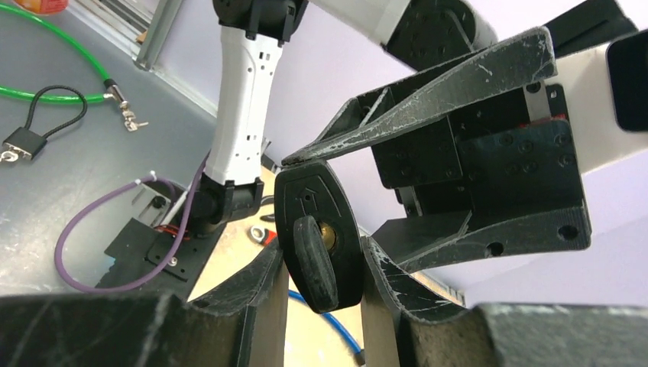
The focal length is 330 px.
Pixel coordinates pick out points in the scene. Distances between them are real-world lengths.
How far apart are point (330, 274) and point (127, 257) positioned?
1.516 ft

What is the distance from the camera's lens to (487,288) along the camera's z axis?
3.155 feet

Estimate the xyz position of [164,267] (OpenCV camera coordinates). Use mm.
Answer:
(-238, 115, 474)

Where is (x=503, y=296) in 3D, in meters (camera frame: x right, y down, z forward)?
(0.480, 0.299, 0.909)

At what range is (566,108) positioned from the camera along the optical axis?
0.487 feet

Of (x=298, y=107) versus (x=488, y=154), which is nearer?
(x=488, y=154)

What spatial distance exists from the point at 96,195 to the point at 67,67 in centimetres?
24.6

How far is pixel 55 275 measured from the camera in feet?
1.292

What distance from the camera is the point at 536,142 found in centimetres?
15.3

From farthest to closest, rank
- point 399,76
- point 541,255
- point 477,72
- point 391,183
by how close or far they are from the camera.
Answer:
point 541,255 → point 399,76 → point 391,183 → point 477,72

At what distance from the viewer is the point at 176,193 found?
1.822ft

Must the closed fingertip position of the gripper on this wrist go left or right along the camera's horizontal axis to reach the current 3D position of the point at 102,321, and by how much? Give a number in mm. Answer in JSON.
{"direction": "left", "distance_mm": 20}

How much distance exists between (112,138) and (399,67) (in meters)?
0.517

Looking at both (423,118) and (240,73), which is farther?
(240,73)

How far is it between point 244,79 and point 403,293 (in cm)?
37.3

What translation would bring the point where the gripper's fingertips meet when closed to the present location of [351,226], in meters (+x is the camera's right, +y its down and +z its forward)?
(0.010, -0.012, -0.027)

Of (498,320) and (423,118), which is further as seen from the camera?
(423,118)

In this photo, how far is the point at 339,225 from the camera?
0.397ft

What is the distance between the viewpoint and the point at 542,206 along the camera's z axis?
0.155m

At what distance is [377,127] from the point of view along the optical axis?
0.458ft

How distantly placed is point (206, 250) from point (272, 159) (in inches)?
12.47

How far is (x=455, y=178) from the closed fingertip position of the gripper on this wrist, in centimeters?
8.2

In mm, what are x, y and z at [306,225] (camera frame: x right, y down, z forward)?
(-8, 13, 112)

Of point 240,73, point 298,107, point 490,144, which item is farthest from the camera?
point 298,107

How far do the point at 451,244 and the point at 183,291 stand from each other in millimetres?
443

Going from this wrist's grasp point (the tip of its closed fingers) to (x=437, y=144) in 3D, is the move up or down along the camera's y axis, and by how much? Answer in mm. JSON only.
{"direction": "up", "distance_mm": 49}

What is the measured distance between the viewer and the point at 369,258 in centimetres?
11.0
